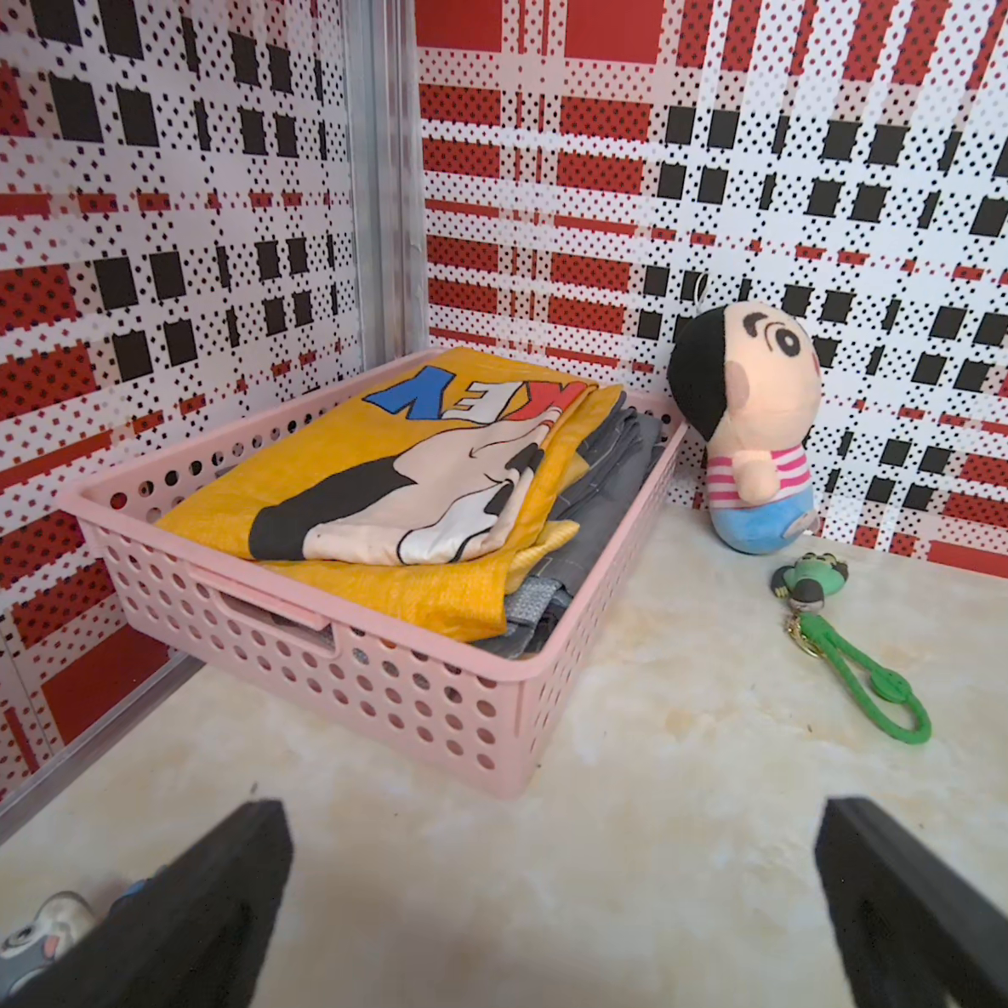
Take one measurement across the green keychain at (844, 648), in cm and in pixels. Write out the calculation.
Actual size ≈ 12.3 cm
Opposite edges: (797, 561), (892, 737)
Apparent size = √((892 − 797)² + (737 − 561)²) = 200 px
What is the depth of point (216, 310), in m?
0.351
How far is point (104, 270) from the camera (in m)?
0.280
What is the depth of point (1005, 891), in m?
0.243
